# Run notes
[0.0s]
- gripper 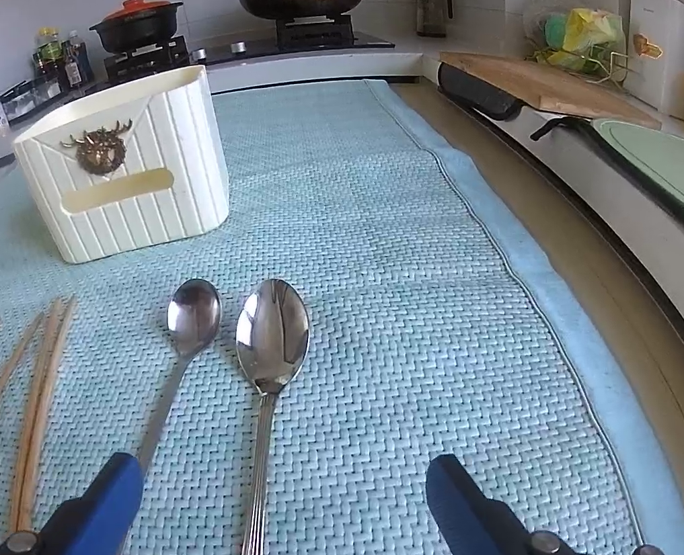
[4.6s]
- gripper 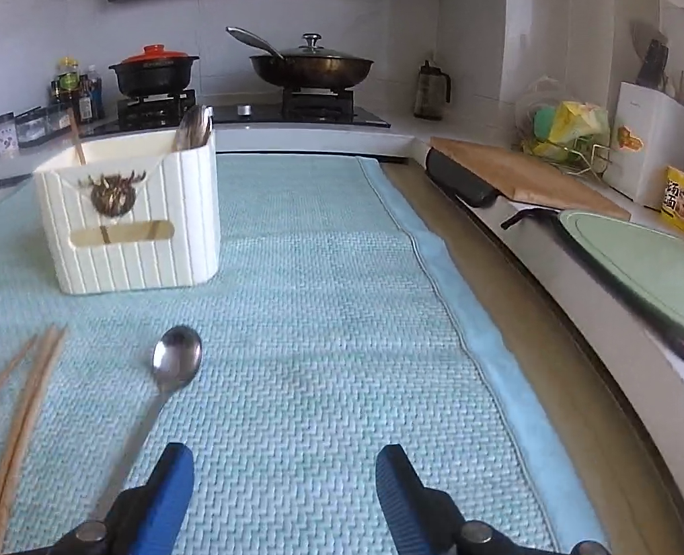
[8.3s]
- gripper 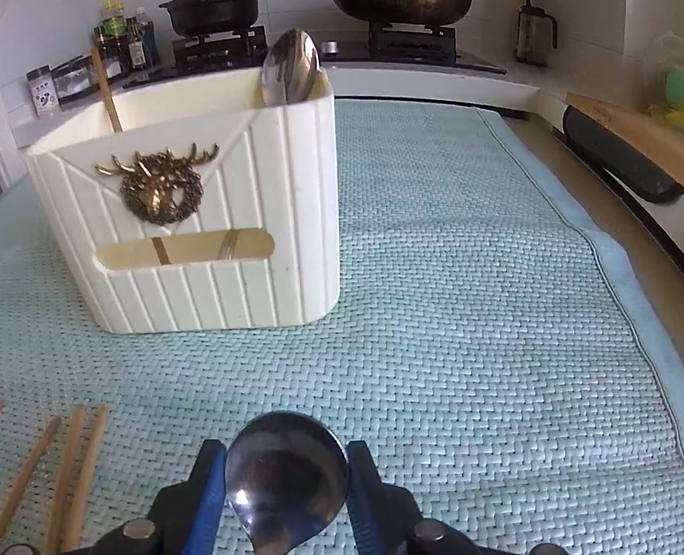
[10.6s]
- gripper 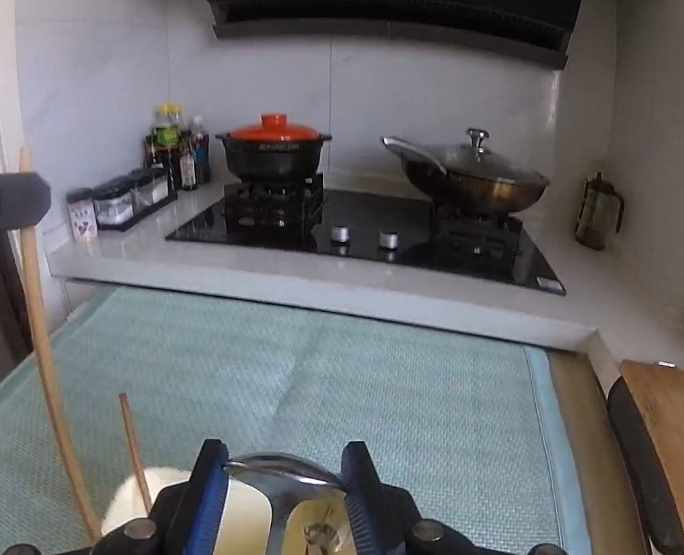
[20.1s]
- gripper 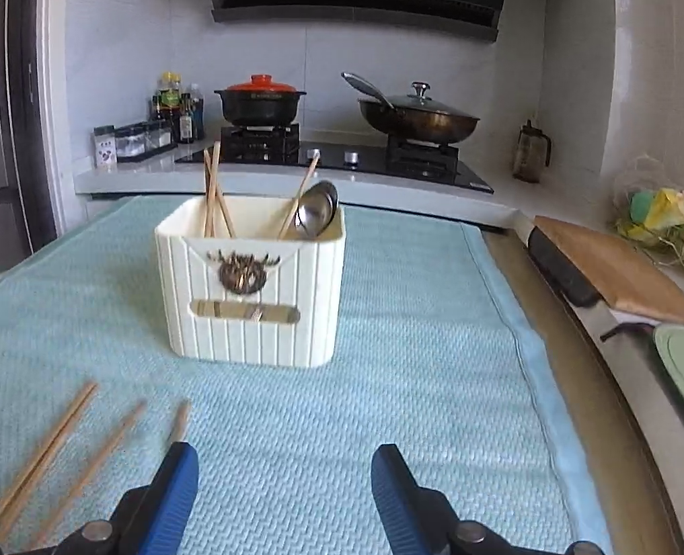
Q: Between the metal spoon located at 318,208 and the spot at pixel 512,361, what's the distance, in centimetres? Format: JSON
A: {"estimate_cm": 26.4}
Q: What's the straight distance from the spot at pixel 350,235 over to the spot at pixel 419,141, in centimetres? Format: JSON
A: {"estimate_cm": 47.3}
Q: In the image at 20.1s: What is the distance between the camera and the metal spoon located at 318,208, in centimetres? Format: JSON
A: {"estimate_cm": 41.5}
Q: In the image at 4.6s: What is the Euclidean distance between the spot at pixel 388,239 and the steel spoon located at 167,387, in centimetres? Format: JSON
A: {"estimate_cm": 29.6}
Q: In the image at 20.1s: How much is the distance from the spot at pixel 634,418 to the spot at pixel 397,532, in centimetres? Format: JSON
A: {"estimate_cm": 40.0}
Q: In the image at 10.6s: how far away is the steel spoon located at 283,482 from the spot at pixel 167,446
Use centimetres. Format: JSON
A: {"estimate_cm": 36.7}
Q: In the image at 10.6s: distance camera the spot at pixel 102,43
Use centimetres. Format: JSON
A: {"estimate_cm": 75.1}
